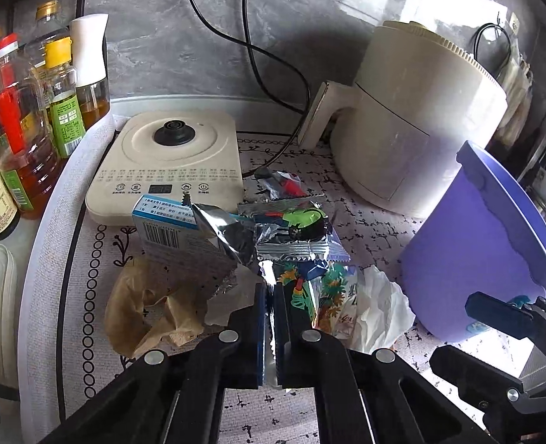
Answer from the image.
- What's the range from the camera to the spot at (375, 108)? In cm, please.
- The camera is 25.6 cm from the spot at (375, 108).
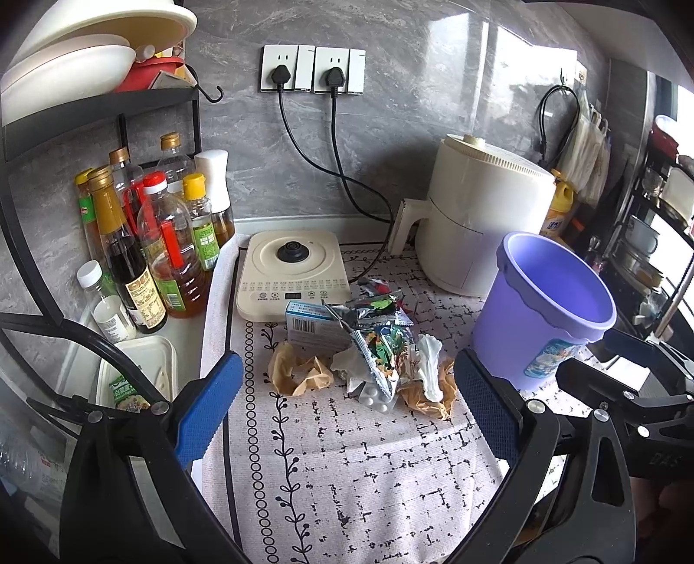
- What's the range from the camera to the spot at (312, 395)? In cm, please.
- The camera is 29.6 cm from the spot at (312, 395).
